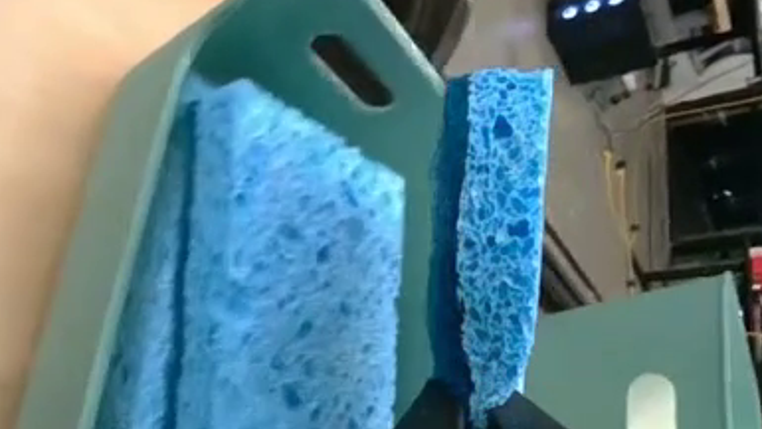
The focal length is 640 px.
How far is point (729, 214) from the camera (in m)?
5.288
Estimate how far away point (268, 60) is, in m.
0.166
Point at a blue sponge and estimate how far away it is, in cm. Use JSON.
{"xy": [493, 153], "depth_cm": 9.8}
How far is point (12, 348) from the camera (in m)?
0.136
